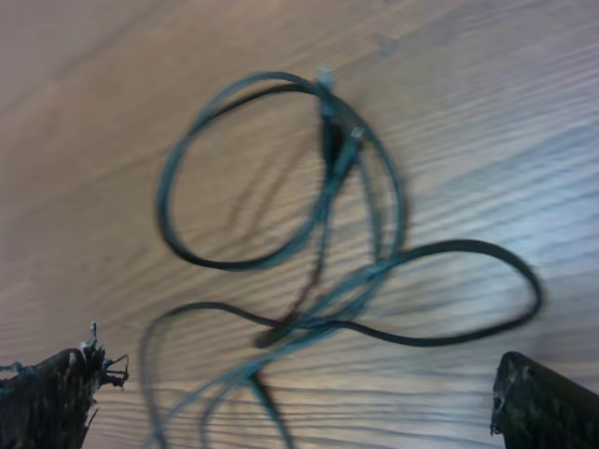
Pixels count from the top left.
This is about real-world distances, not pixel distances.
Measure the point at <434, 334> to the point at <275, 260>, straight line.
4.8 in

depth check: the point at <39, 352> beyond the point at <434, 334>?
Yes

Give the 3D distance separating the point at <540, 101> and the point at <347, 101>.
4.8 in

